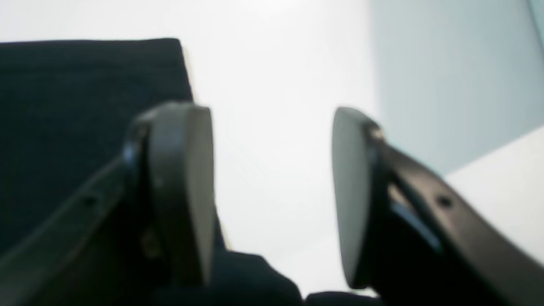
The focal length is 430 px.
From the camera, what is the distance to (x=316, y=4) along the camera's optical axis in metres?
0.273

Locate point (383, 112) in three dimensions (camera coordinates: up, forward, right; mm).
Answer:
(23, 246, 64)

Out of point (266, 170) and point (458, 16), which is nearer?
point (266, 170)

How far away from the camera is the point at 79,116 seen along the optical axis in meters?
0.207

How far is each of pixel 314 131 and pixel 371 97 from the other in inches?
1.74

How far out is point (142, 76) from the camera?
0.224 metres

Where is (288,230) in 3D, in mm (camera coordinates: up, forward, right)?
(-37, 202, 8)

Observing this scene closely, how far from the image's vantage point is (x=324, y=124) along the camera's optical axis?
23.3 cm

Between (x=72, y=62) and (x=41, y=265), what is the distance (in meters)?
0.180

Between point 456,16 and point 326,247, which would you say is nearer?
point 326,247

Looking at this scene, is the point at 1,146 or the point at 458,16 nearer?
the point at 1,146

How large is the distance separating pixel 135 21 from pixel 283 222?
0.138 meters

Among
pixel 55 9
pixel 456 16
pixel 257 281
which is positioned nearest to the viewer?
pixel 257 281

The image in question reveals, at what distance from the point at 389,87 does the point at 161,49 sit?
0.434ft

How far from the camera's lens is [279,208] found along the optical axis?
0.206 meters

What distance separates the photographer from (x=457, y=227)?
71mm

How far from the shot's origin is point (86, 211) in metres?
0.078

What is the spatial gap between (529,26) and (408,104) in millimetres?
134

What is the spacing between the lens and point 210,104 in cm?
22.4

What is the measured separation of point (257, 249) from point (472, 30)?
0.215m

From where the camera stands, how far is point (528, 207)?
0.238 meters

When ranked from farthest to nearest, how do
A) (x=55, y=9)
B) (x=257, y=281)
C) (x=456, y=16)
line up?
(x=456, y=16) > (x=55, y=9) > (x=257, y=281)

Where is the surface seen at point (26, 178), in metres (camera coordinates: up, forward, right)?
(-0.011, 0.189, -0.109)
